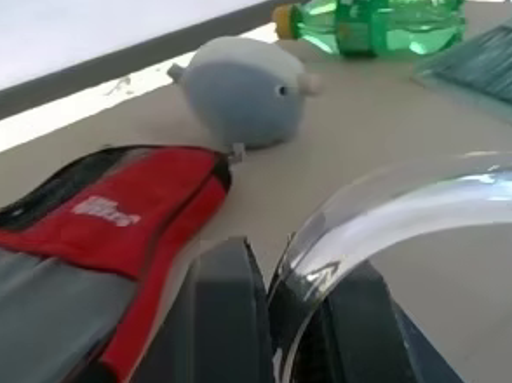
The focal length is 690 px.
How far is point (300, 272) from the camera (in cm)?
7.9
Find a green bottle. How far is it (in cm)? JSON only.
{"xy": [368, 16], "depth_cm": 56.0}
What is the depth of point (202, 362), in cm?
6.7
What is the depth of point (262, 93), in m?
0.430
